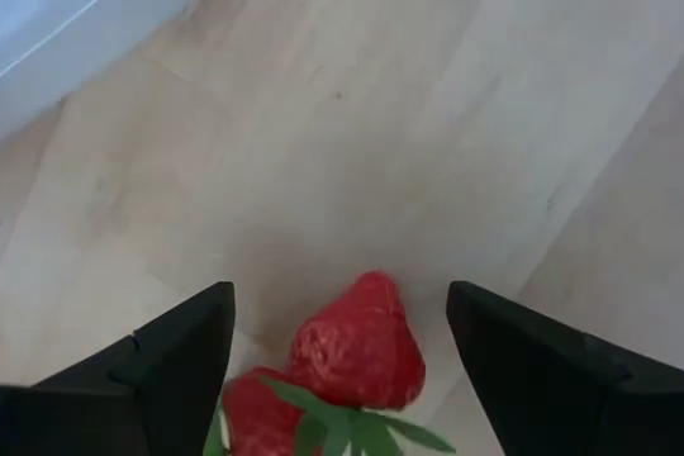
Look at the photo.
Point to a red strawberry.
(357, 348)
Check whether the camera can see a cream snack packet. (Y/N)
N.
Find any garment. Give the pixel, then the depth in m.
Not visible.
